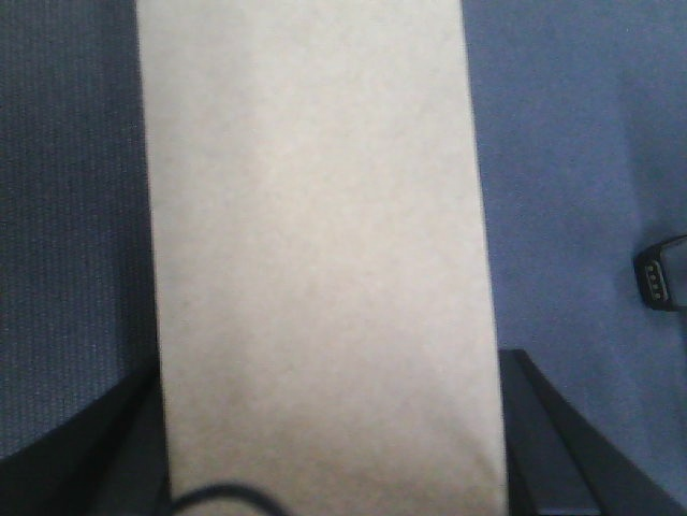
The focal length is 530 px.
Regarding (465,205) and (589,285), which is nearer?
(465,205)

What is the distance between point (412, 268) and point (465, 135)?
0.93 inches

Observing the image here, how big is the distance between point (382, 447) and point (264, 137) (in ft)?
0.161

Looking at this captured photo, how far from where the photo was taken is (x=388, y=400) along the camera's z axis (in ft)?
0.253

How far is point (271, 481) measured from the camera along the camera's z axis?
77mm

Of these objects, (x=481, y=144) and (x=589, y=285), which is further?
(x=589, y=285)

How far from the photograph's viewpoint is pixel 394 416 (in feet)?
0.253

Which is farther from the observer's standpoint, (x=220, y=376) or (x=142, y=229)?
(x=142, y=229)

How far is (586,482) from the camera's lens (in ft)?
0.225

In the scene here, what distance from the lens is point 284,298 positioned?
0.079 m

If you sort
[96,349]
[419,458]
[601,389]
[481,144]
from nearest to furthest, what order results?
[419,458], [96,349], [481,144], [601,389]

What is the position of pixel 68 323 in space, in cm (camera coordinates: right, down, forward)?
(-9.4, 3.0, 19.1)

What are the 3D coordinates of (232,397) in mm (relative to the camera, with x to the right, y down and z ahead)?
(-15, 23, 78)

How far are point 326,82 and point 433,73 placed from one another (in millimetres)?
17

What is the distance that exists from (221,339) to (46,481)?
0.027m

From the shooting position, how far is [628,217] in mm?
328

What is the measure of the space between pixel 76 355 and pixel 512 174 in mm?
230

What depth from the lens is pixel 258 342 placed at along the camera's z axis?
0.078 metres

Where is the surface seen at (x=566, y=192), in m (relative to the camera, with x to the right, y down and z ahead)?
(0.135, -0.026, 0.308)

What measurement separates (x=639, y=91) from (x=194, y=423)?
366mm

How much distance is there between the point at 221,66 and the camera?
0.083 meters

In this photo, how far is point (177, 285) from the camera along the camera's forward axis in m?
0.081

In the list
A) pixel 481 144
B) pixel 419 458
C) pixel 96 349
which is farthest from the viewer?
pixel 481 144
